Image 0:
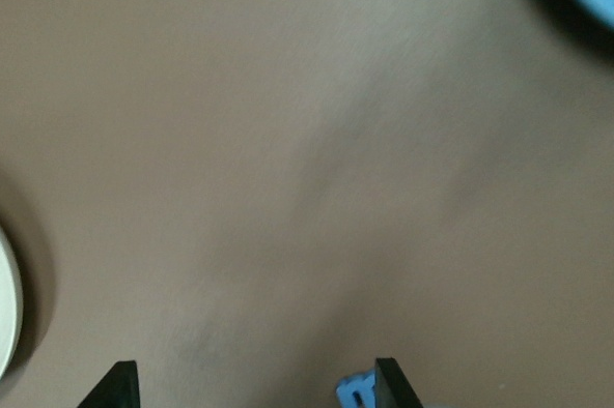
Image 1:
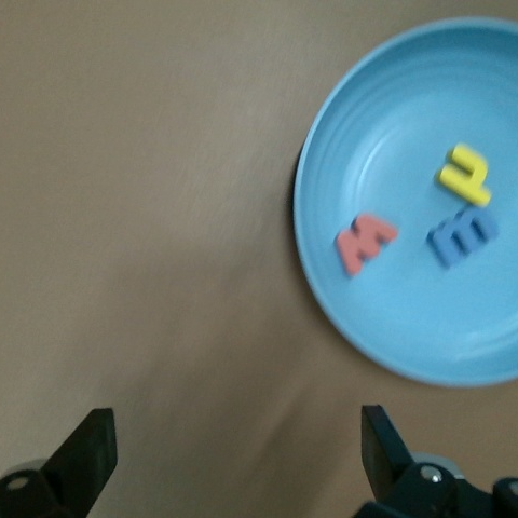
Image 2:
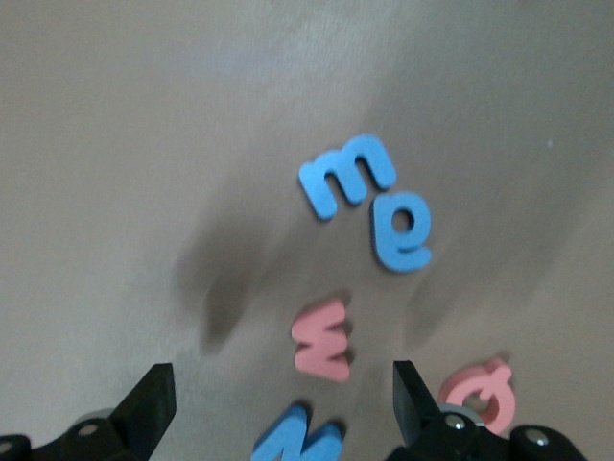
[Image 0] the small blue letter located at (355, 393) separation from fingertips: 139 mm
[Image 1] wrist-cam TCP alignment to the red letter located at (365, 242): 68 mm to the right / 61 mm up
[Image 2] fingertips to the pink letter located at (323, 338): 21 mm
